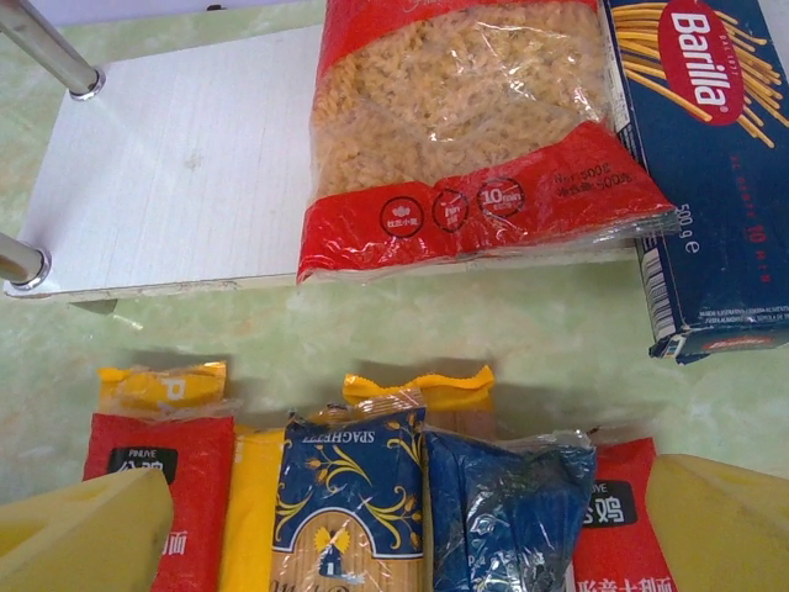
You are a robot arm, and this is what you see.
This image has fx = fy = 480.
Input: Measured directly from the gripper's fingertips, is the dark-blue box located at x=697, y=79 more than 14 cm away? True or false?
Output: true
Input: Out of the red short-pasta bag located at x=464, y=142 and the dark-blue pack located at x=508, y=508, which is farther from where the gripper's fingertips are?
Output: the red short-pasta bag
